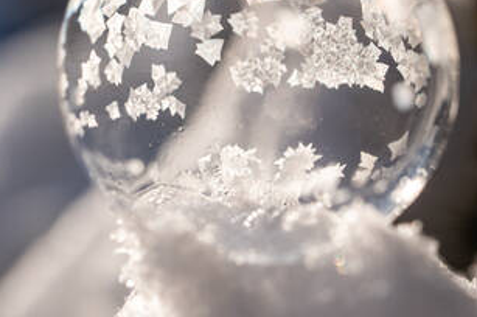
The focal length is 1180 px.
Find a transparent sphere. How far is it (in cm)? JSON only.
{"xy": [258, 53], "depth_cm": 14.7}
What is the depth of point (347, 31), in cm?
14.6
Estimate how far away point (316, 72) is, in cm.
14.6
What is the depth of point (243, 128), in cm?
14.7
